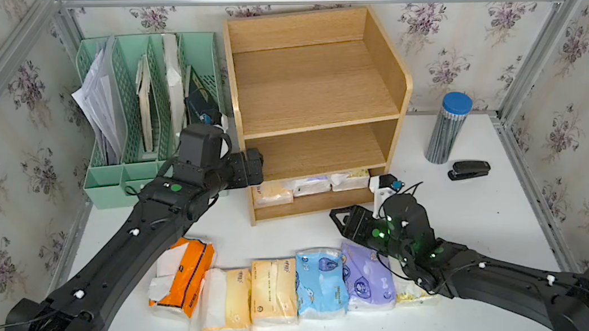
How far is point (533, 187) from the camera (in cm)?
112.9
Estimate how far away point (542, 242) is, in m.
0.98
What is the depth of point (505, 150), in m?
1.17
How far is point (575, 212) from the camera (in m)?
1.00
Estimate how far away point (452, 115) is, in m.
0.98
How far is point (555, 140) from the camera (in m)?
1.06
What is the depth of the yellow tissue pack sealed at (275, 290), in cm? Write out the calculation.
Edges: (251, 290), (299, 290)
Real size ≈ 9.9 cm
Apparent size = 299 - 251 = 48 px
Focal length ≈ 410 px
Depth = focal length × real size / apparent size = 410 × 9.9 / 48 = 84.6 cm
